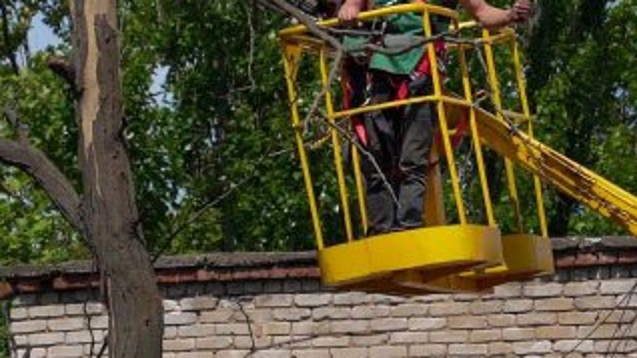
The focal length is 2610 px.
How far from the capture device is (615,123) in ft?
109

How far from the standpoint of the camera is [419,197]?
1225cm

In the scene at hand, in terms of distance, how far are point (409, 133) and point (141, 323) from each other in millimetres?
2452

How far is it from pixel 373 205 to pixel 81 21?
2.23 metres

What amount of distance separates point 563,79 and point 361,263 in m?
18.0

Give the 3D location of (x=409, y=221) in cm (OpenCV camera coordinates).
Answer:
(43, 20, 1221)

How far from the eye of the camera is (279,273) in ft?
59.8

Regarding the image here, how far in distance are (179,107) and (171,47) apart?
2.49 ft

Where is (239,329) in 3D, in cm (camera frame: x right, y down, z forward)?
(-56, 106, 1844)

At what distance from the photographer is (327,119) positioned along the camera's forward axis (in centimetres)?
1005

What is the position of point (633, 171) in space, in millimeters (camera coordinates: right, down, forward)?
(3668, -93, 30382)

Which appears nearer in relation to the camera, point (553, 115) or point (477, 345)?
point (477, 345)

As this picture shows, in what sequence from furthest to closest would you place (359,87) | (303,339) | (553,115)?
(553,115), (303,339), (359,87)

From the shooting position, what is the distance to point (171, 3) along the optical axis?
1235 inches

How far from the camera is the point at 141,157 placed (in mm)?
31346

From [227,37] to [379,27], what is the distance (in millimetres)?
18257

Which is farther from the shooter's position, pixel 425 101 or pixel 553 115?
pixel 553 115

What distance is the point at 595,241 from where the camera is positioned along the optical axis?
17655mm

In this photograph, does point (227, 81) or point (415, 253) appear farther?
point (227, 81)

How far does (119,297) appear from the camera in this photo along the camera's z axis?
10.3 m

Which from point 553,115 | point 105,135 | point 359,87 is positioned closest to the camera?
point 105,135

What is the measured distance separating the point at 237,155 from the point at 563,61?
13.1 feet

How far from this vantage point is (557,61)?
30.6 metres
